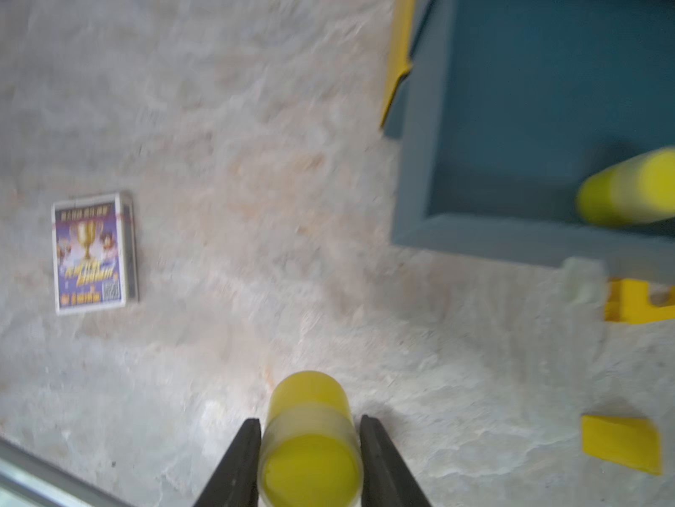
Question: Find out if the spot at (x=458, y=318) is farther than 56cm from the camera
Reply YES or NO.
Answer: NO

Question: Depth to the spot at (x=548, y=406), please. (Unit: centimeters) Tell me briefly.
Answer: The depth of the spot at (x=548, y=406) is 25.6cm.

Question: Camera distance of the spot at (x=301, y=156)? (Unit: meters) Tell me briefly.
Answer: The camera is separated from the spot at (x=301, y=156) by 0.269m.

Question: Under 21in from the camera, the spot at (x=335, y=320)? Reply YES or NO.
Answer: YES

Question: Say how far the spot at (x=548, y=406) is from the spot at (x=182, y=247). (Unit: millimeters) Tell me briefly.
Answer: The distance from the spot at (x=548, y=406) to the spot at (x=182, y=247) is 346mm.

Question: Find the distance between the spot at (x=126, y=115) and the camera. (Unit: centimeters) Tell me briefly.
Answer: The spot at (x=126, y=115) lies at roughly 26.2cm from the camera.

